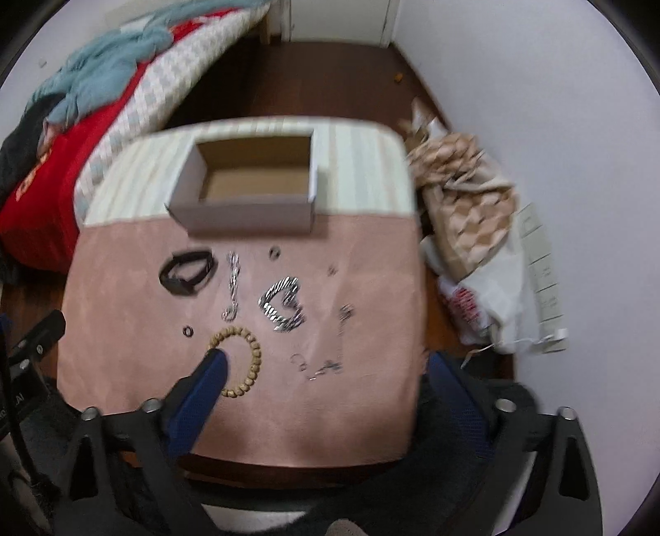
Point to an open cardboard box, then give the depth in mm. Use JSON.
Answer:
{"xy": [246, 213], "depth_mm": 276}

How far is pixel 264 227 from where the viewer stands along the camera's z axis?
0.31 m

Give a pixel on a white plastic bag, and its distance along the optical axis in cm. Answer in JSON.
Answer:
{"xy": [486, 297], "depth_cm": 57.6}

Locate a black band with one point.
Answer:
(187, 272)

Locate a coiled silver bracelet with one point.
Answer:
(285, 306)

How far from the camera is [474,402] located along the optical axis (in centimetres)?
6.9

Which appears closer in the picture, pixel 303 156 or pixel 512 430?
pixel 512 430

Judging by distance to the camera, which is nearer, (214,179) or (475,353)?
(214,179)

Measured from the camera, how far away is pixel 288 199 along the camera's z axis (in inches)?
10.08

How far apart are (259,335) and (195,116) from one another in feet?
4.39

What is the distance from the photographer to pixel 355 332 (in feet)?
0.94

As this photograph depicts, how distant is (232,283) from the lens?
29.6 cm

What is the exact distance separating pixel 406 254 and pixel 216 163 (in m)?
0.31

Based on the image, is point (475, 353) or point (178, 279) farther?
point (475, 353)

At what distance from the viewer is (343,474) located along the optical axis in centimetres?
23.9

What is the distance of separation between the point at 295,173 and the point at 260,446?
0.37 meters

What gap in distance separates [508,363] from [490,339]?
0.21 m

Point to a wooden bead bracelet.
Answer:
[255,348]

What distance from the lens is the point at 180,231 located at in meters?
0.32

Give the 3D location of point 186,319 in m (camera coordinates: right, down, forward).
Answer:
(-0.176, 0.049, 0.278)

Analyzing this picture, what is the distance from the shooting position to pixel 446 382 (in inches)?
3.64

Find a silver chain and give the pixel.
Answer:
[233, 283]

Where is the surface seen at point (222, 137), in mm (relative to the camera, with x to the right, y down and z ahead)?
(-146, -195, 288)
